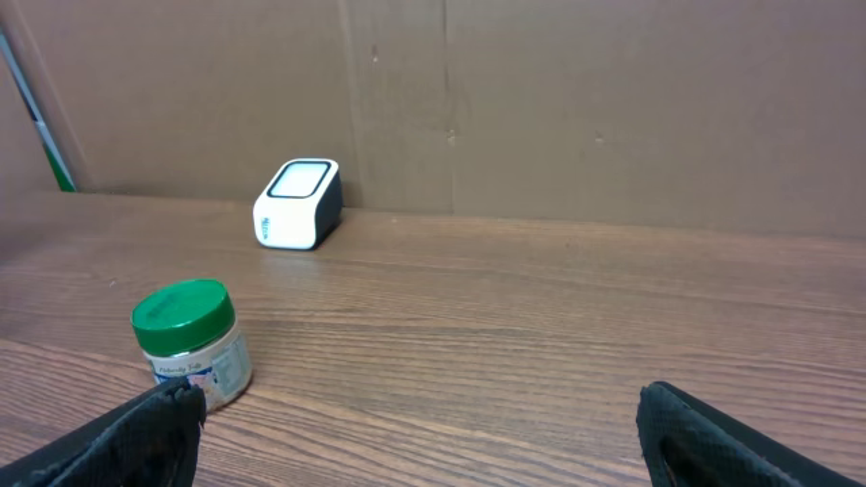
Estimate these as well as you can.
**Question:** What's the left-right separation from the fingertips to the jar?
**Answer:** Left: 16.8 cm

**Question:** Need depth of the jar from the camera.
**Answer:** Approximately 29.8 cm

